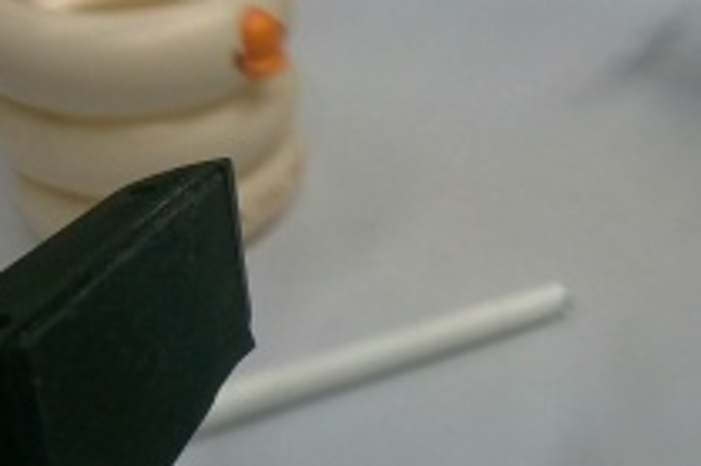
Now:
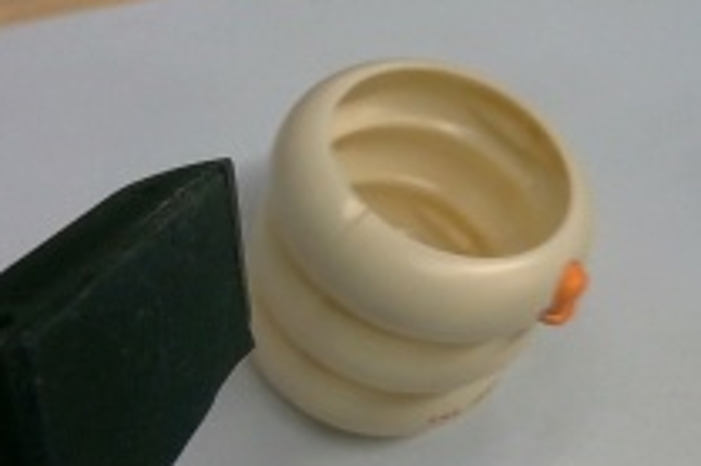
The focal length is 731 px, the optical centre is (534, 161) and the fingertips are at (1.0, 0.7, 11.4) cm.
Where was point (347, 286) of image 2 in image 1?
[53, 91]
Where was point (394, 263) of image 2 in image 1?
[88, 49]
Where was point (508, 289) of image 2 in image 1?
[186, 35]
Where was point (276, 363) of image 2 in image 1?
[31, 209]
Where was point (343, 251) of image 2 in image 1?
[41, 60]
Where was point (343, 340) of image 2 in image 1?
[65, 150]
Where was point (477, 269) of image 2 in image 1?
[163, 27]
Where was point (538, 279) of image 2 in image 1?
[220, 24]
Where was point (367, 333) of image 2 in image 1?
[82, 131]
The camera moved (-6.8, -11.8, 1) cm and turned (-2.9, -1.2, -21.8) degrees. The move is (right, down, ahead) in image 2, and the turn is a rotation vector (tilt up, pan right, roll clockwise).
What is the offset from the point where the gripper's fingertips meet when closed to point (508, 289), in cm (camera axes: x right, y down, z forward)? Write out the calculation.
Same point in image 1: (186, 35)
Lens distortion: small
Corrected for the turn = (186, 35) rotated by (2.9, 1.2, 21.8) degrees = (278, -120)
Shift in y = -120 − 289 = -409 px
Pixels from centre = -120 − 161 = -281 px
Depth = (focal length × move down − pixels from centre × move ahead) ÷ shift = (731 × (-11.8) − (-281) × 1) ÷ (-409) = (-8625.8 − (-281)) ÷ (-409) = -8344.8 ÷ (-409) = 20.4 cm
Right of the camera = (x − centre x) × depth ÷ focal length = (508 − 534) × 20.4 ÷ 731 = -0.7 cm
Down from the camera = (y − centre y) × depth ÷ focal length = (289 − 161) × 20.4 ÷ 731 = 3.6 cm
From the fingertips = (right, down, depth) − fingertips = (-0.7, 3.6, 20.4) − (1.0, 0.7, 11.4) = (-1.7, 2.9, 9.0) cm
If I closed now, would that point be between the fingertips? no
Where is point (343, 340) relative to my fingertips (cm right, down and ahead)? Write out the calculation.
Same point in image 1: (65, 150)
Lens distortion: small
Corrected for the turn = (65, 150) rotated by (2.9, 1.2, 21.8) degrees = (127, -56)
Shift in y = -56 − 340 = -396 px
Pixels from centre = -56 − 161 = -217 px
Depth = (focal length × move down − pixels from centre × move ahead) ÷ shift = (731 × (-11.8) − (-217) × 1) ÷ (-396) = (-8625.8 − (-217)) ÷ (-396) = -8408.8 ÷ (-396) = 21.2 cm
Right of the camera = (x − centre x) × depth ÷ focal length = (343 − 534) × 21.2 ÷ 731 = -5.5 cm
Down from the camera = (y − centre y) × depth ÷ focal length = (340 − 161) × 21.2 ÷ 731 = 5.2 cm
From the fingertips = (right, down, depth) − fingertips = (-5.5, 5.2, 21.2) − (1.0, 0.7, 11.4) = (-6.5, 4.5, 9.8) cm
If I closed now, would that point be between the fingertips? no
